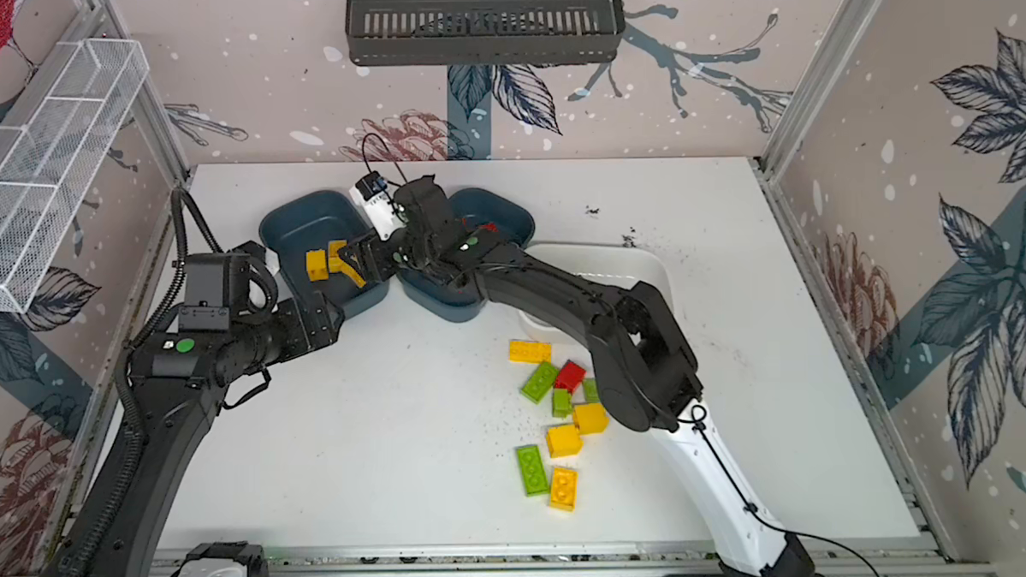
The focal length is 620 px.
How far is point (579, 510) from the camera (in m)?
0.82
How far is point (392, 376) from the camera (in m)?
0.95
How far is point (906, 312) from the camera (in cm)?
91.3
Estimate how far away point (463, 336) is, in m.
1.00
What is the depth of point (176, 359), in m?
0.55
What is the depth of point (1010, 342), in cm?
73.6
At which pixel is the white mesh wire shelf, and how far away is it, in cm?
(38, 171), 81.0 cm
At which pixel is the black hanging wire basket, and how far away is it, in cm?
(392, 19), 97.4 cm
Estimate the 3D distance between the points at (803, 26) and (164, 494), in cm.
115.7
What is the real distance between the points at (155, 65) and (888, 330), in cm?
127.3
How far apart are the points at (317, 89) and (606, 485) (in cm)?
82.2
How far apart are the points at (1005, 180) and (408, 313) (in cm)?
80.4
